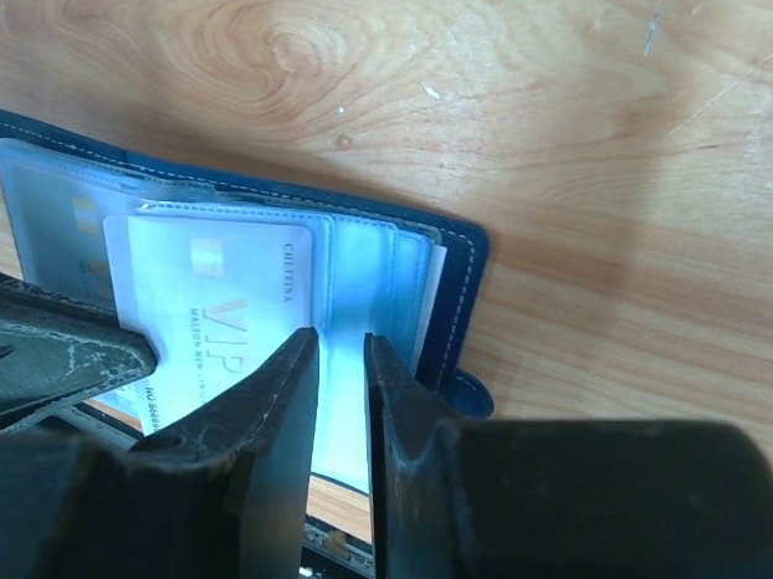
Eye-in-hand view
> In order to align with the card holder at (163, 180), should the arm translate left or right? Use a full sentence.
To line up with the card holder at (163, 180), the gripper must shift left.
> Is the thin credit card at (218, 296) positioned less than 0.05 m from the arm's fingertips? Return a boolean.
True
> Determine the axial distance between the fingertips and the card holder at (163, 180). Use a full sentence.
The gripper's remaining advance to be level with the card holder at (163, 180) is 31 mm.
